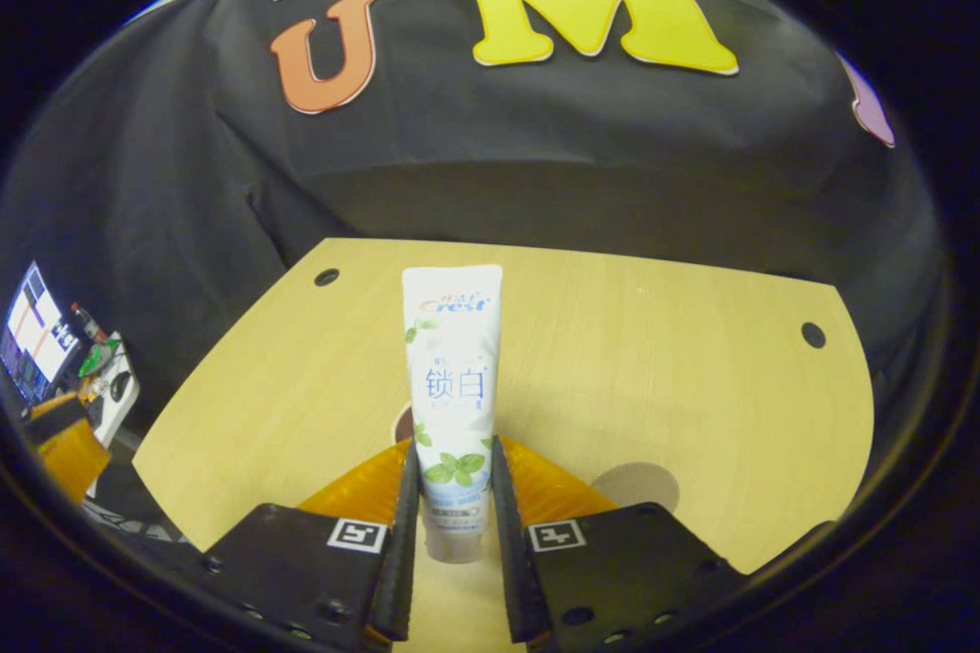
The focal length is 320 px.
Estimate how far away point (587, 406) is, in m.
0.296
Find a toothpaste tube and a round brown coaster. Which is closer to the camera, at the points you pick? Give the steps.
Toothpaste tube: pixel (452, 382), depth ≈ 11.3 cm
Round brown coaster: pixel (638, 485), depth ≈ 21.4 cm
Depths: 11.3 < 21.4
Closer to the camera: toothpaste tube
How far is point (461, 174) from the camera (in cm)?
47.9
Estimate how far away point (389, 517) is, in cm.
7.6
